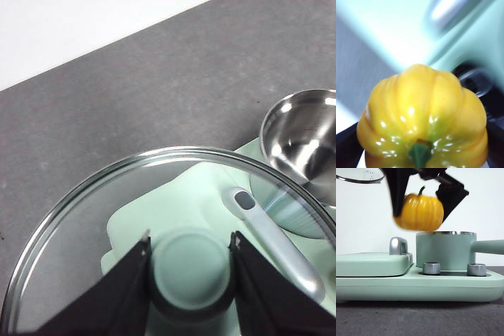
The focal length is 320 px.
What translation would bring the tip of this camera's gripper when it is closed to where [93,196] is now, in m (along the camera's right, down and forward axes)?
(-0.049, -0.015, 0.046)

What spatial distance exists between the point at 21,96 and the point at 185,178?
0.387 metres

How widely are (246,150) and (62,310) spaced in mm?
393

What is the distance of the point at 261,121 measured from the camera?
53.0cm

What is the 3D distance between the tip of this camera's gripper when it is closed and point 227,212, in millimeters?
241

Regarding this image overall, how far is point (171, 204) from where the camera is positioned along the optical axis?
0.373 metres

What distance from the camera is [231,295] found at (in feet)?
0.330

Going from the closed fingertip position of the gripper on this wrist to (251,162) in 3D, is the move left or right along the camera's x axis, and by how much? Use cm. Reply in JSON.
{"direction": "right", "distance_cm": 3.7}

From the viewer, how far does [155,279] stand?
0.334ft

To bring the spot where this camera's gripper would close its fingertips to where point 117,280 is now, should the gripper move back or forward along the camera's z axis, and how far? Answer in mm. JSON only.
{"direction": "back", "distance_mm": 34}

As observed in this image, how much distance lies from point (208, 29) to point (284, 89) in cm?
21.5

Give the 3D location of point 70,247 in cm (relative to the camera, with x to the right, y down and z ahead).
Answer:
(-13.0, 10.7, 43.7)

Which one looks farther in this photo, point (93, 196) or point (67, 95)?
point (67, 95)

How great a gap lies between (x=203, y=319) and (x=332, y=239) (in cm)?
9.2

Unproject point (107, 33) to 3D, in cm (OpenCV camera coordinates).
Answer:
(-11.9, -26.5, 64.0)

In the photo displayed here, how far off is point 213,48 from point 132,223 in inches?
16.35

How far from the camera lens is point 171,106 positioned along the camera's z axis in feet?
1.842

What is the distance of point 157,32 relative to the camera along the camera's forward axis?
663 mm

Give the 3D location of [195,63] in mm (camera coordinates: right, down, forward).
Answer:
(53, -201, 610)

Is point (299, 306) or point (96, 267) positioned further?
point (96, 267)

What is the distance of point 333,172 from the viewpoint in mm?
407

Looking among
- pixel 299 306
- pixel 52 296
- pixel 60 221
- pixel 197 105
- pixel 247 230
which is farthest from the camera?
pixel 197 105

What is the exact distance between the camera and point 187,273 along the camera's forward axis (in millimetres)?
102

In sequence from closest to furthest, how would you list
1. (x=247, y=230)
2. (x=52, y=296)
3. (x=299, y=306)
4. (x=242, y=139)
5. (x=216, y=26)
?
(x=299, y=306), (x=247, y=230), (x=52, y=296), (x=242, y=139), (x=216, y=26)

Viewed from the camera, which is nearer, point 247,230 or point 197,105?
point 247,230

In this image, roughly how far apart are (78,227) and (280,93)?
403mm

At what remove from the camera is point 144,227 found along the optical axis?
0.363m
